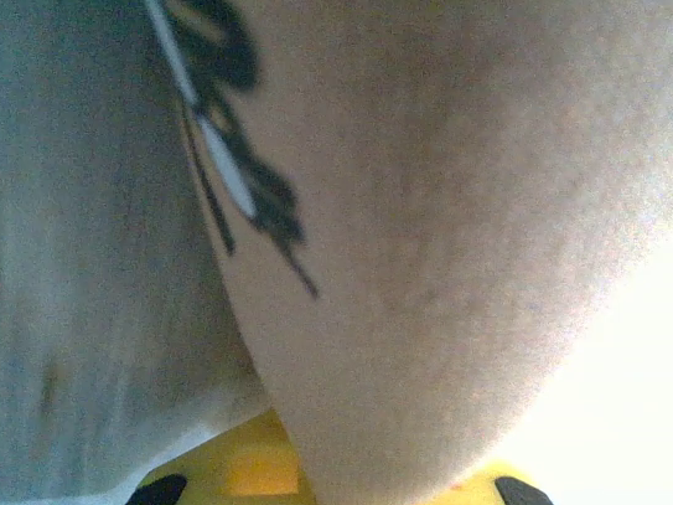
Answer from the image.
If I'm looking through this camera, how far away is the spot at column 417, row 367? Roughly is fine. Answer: 5 centimeters
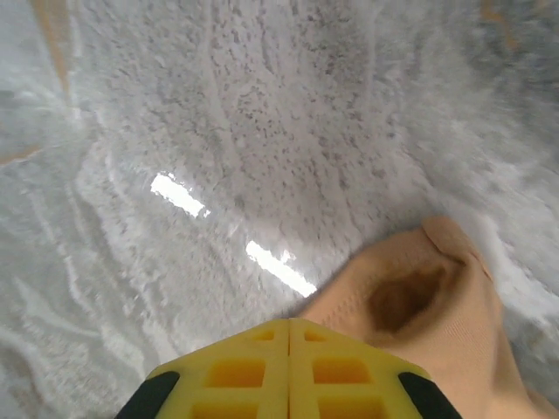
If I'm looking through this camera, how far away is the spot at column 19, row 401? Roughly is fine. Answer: 16 centimeters
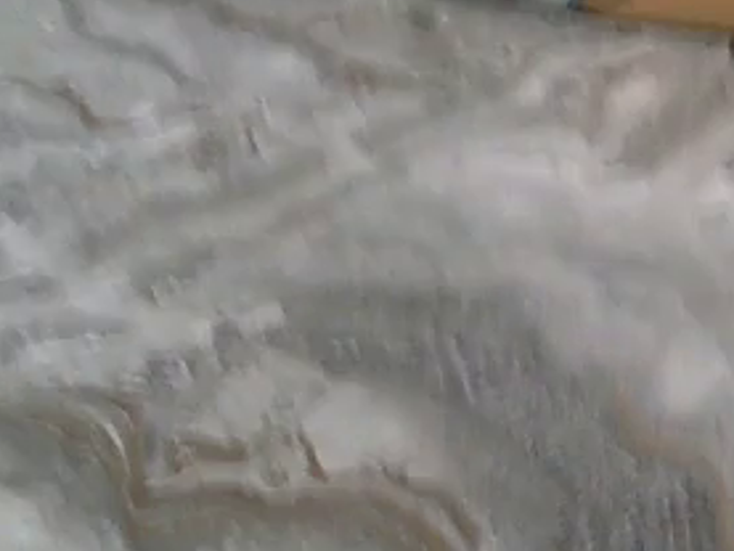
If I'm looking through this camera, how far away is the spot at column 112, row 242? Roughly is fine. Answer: 20 centimeters
